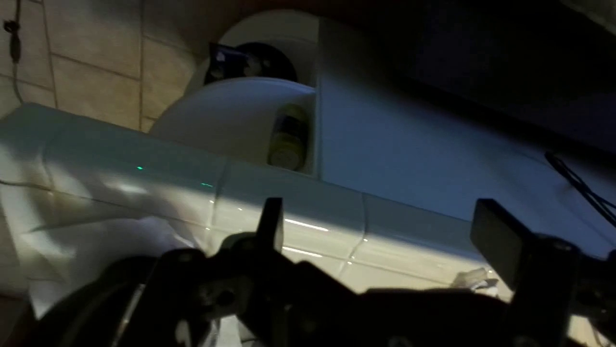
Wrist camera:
Q: Guess how far point 344,113 is from the lens.
a) 0.374 m b) 0.551 m c) 0.811 m d) 1.195 m
A: b
Q: Would you say point 96,212 or point 600,324 is farther from the camera?
a) point 96,212 b) point 600,324
A: a
Q: the depth at point 489,245?
a) 0.147 m b) 0.075 m
A: a
Q: What depth does the camera see point 286,250 at?
a) 1.067 m b) 0.636 m c) 0.379 m
A: c
Q: What distance separates point 20,320 from the camera?
a) 0.996 m b) 0.694 m c) 1.430 m d) 2.053 m
A: d
Q: How far from the camera would you say point 463,259 is?
a) 0.761 m b) 0.381 m
A: b
Q: How far is point 286,250 located from point 463,259?
a) 0.191 m b) 0.308 m c) 0.119 m
A: a
